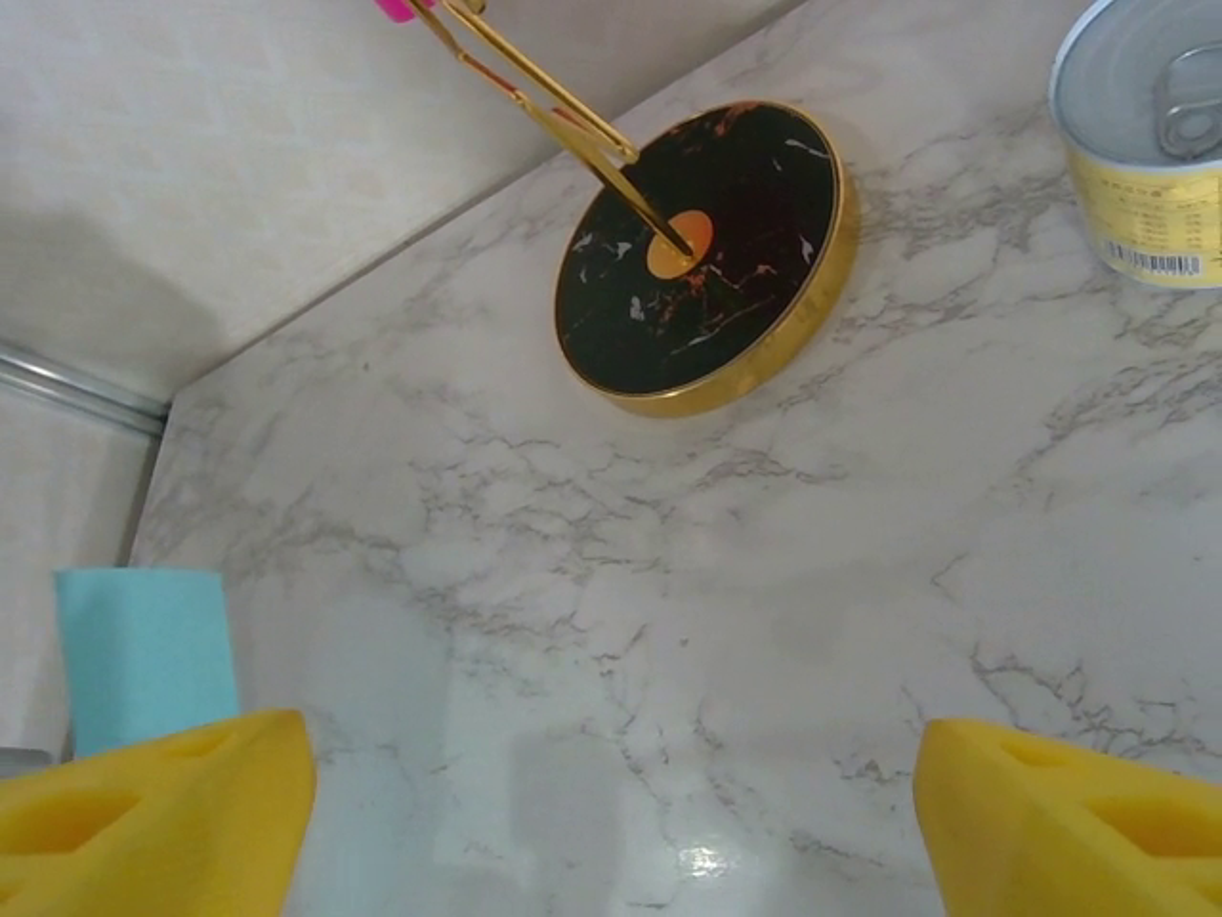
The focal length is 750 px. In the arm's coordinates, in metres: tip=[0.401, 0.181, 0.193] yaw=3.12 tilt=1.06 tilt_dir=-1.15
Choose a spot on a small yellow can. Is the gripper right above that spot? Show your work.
Small yellow can: at (1135, 94)
Spot straight below the gripper: (985, 812)
Gap right in the image: about 0.090 m
Gap up in the image: about 0.169 m
Image right, in the arm's axes = (cos(yaw), sin(yaw)) = (cos(3.12), sin(3.12)) = (-1.000, 0.022)
Image up, in the arm's axes = (-sin(yaw), cos(yaw)) = (-0.022, -1.000)
Move = gap right * image right + gap up * image up = 0.090 * (-1.000, 0.022) + 0.169 * (-0.022, -1.000) = (-0.094, -0.167) m
Goal = tip + move = (0.401, 0.181) + (-0.094, -0.167) = (0.307, 0.014) m
Length of the move = sqrt((-0.094)^2 + (-0.167)^2) = 0.192 m
Lined up (within 0.02 m)? 0.192 >= 0.02, so no
